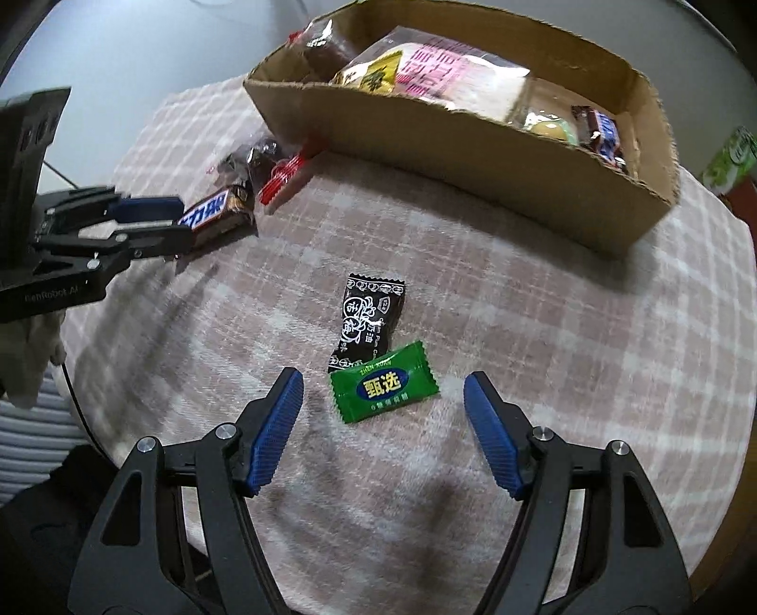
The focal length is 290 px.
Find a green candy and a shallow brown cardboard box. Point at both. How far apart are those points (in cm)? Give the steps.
Green candy: pixel (398, 379), depth ≈ 12.3 cm
Shallow brown cardboard box: pixel (553, 182), depth ≈ 10.6 cm
Offset in the image plane ≈ 11.1 cm
Depth offset = 12.3 − 10.6 = 1.7 cm
Straight-line distance = √(offset in the image plane² + depth offset²) = √(11.1² + 1.7²) = 11.2 cm
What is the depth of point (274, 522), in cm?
11.5
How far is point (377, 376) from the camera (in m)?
0.12
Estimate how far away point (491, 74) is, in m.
0.13
